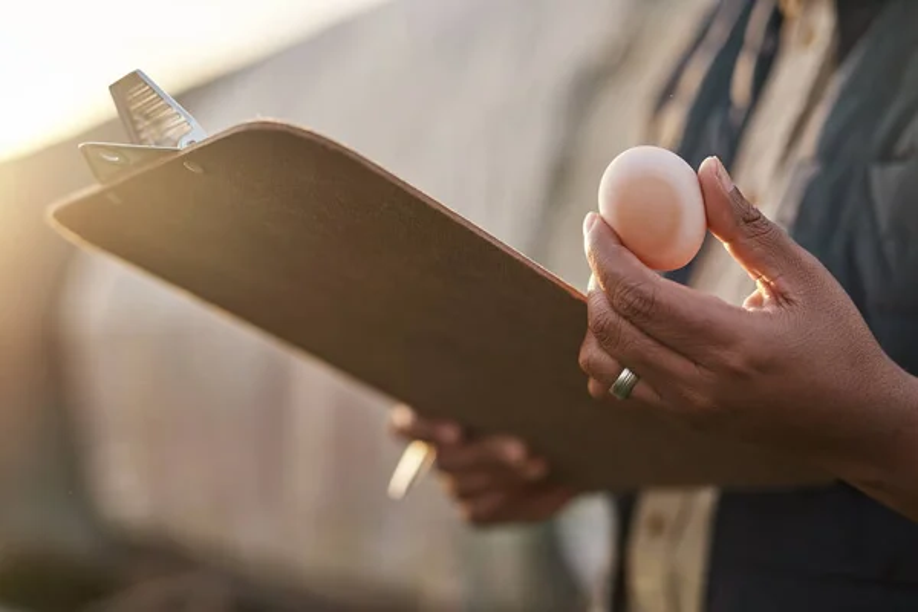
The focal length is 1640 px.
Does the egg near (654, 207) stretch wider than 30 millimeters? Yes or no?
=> Yes
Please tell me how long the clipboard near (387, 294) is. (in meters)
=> 0.341 meters
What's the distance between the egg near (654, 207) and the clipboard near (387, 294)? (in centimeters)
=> 16.3 centimeters
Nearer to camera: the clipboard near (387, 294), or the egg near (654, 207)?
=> The egg
